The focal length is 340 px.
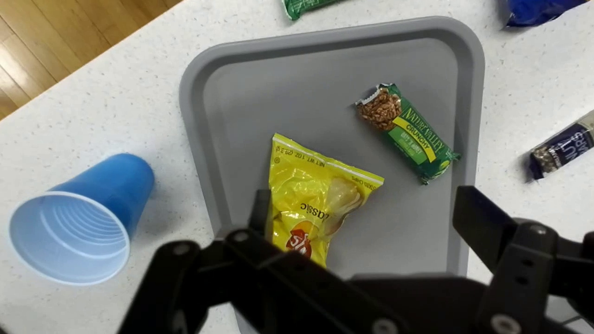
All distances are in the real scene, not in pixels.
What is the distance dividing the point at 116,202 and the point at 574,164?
0.49m

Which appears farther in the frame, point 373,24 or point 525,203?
point 525,203

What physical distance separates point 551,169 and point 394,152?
0.595 ft

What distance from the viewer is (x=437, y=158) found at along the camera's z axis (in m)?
0.36

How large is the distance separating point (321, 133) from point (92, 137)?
244mm

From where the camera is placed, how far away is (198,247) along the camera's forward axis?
10.8 centimetres

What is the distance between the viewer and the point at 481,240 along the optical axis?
13.6 centimetres

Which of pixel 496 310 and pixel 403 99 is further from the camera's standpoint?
pixel 403 99

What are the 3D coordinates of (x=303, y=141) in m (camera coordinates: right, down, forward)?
(0.004, -0.024, 0.371)

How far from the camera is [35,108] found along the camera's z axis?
0.34 metres

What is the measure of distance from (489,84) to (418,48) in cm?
9.1

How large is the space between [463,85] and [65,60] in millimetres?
1203

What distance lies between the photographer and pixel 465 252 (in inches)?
16.84

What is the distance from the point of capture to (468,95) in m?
0.35

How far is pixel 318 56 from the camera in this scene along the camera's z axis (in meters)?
0.34

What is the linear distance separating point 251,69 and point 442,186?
257 mm

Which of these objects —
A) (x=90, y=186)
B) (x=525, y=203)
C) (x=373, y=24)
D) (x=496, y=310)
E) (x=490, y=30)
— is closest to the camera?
(x=496, y=310)

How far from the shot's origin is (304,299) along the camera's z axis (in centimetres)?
7.9

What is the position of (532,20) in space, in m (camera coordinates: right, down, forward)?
(0.213, -0.131, 0.311)

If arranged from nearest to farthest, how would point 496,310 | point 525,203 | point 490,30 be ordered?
1. point 496,310
2. point 490,30
3. point 525,203

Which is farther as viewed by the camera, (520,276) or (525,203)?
(525,203)

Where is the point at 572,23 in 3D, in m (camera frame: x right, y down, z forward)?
(0.274, -0.140, 0.342)

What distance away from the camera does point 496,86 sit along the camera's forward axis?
36.2 centimetres
